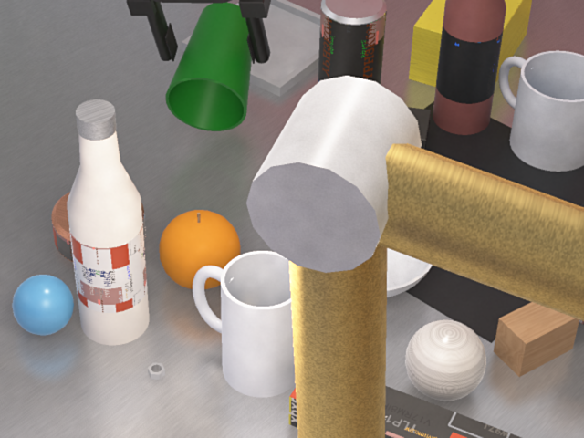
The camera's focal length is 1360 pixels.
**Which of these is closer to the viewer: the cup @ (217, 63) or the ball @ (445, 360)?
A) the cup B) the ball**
B)

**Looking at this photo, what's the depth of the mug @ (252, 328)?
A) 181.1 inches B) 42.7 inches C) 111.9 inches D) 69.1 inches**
B)

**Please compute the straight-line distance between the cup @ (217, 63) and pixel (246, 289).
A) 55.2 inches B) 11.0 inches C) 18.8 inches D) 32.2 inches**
B)

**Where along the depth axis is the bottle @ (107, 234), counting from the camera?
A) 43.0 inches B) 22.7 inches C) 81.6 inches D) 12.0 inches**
A)

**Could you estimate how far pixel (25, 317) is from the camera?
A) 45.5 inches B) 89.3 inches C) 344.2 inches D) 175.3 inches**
A)

